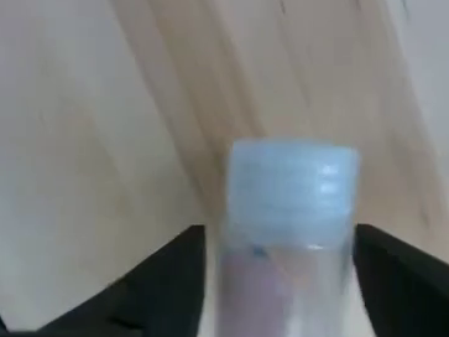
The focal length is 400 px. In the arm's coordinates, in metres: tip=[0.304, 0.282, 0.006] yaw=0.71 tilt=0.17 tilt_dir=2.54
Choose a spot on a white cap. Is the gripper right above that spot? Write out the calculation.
White cap: at (293, 176)
Spot straight below the gripper: (289, 245)
Offset right in the picture ≈ 0.000 m
Offset up in the picture ≈ 0.021 m
Picture right, in the arm's axes = (cos(yaw), sin(yaw)) = (cos(0.71), sin(0.71)) = (0.758, 0.652)
Picture up, in the arm's axes = (-sin(yaw), cos(yaw)) = (-0.652, 0.758)
Move = offset right × picture right + offset up × picture up = 0.000 × (0.758, 0.652) + 0.021 × (-0.652, 0.758) = (-0.014, 0.016) m
New position = tip + move = (0.304, 0.282) + (-0.014, 0.016) = (0.290, 0.298) m
Length of the move = √((-0.014)² + 0.016²) = 0.021 m
Lined up (within 0.02 m)? 0.021 ≥ 0.02, so no
